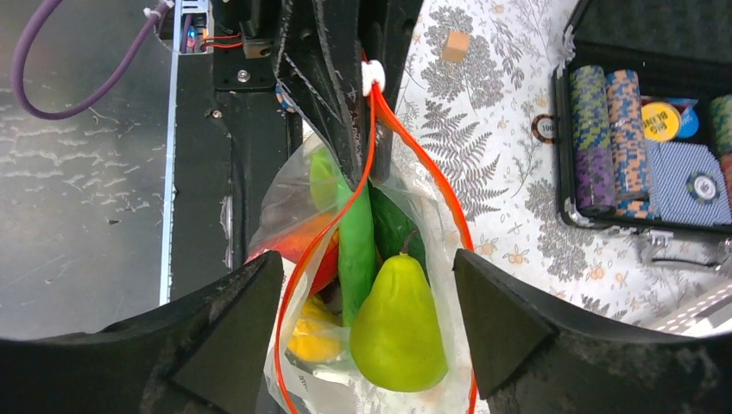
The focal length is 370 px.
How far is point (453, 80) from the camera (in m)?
0.46
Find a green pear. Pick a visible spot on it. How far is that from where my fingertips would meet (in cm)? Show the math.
Where the fingertips would meet: at (367, 257), depth ≈ 14.9 cm
Green pear: at (397, 351), depth ≈ 23.4 cm
Forward = object depth − fingertip depth = 23.4 − 14.9 = 8.5 cm
Right of the fingertips ≈ 1.8 cm
Down from the fingertips ≈ 7.0 cm
Straight-line distance = √(forward² + right² + down²) = √(8.5² + 1.8² + 7.0²) = 11.2 cm
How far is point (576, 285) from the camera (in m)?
0.41
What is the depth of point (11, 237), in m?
0.36
